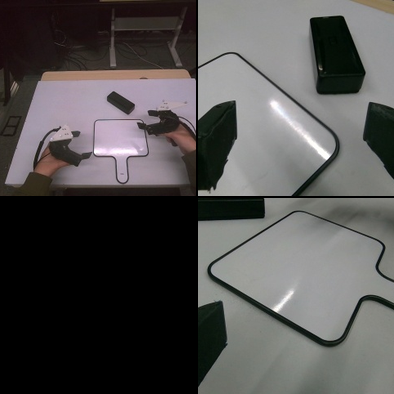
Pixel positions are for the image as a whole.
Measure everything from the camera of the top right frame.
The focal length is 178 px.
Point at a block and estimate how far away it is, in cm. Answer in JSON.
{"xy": [335, 52], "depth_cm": 20.0}
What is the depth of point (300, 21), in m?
0.30
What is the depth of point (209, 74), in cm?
23.5
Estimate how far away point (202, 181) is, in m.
0.07
